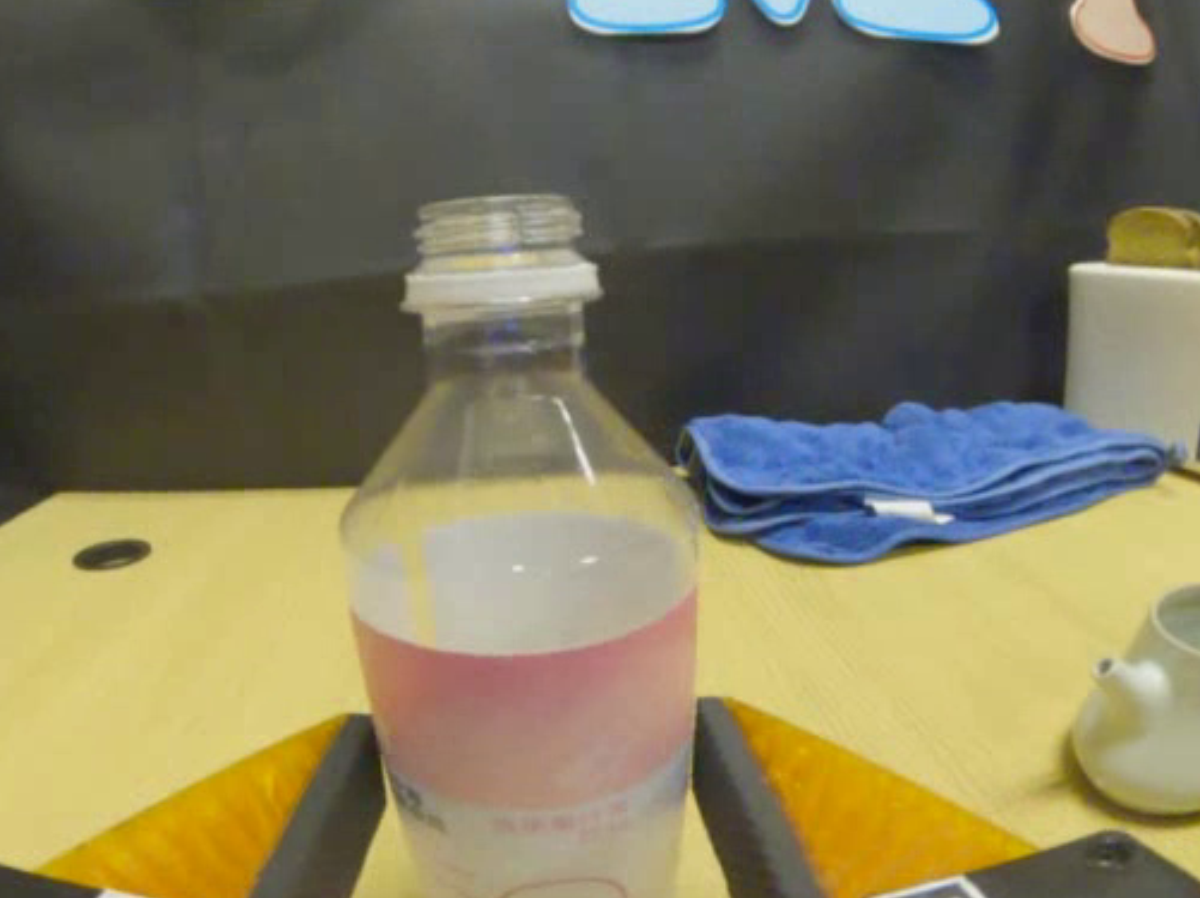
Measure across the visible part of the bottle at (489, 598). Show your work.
Actual size: about 5.2 cm
Edge pixels: (350, 598), (693, 598)
Apparent size = 693 - 350 = 343 px
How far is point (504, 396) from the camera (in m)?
0.110
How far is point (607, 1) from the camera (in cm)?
51.0
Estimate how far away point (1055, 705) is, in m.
0.222
